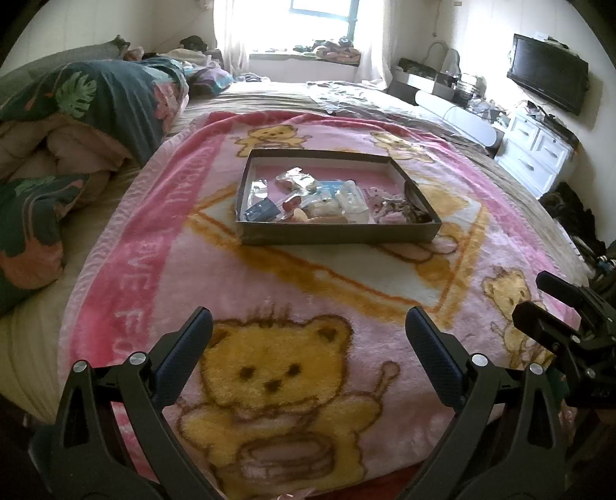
Can you measure the tray seen at 339,234 to pixel 292,407 (cm)? A rough figure will do. Return JSON.
=> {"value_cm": 21}
Say how much deeper pixel 422,93 sits than pixel 323,277. Use cm. A rough figure will do. Return JSON.
=> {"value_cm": 160}
Checking: how far is pixel 292,407 from my camera right now (cm)? A rough figure will do. Return JSON.
=> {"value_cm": 17}
Does pixel 429,184 appear closer to the camera than the tray seen at 339,234 in this picture? Return JSON.
=> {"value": false}
Pixel 457,91 — depth (cm)? A rough figure will do. Return JSON.
=> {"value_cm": 167}
